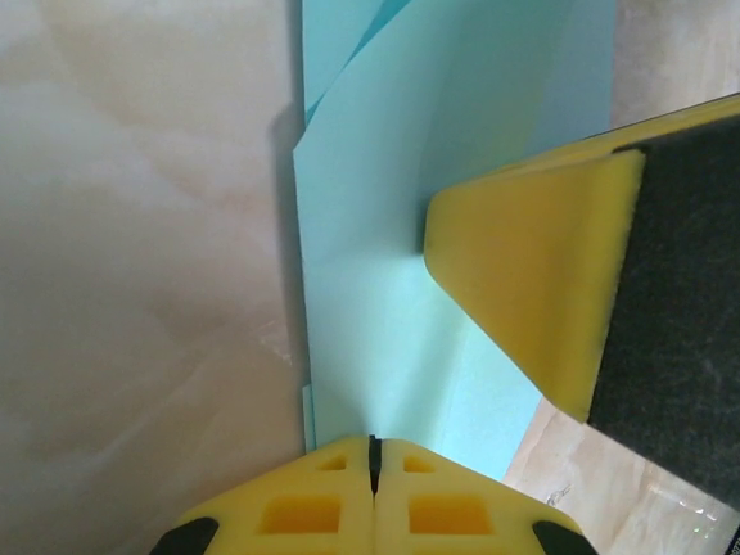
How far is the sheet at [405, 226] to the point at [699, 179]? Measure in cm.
4.8
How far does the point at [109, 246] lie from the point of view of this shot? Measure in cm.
6.1
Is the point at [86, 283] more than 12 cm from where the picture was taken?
no
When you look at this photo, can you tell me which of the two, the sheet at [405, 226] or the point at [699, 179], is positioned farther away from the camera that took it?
sheet at [405, 226]
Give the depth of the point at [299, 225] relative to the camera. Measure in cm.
7.8
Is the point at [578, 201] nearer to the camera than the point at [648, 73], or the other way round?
point at [578, 201]
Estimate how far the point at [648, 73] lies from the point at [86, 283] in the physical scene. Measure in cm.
15.4
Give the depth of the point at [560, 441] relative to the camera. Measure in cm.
14.9
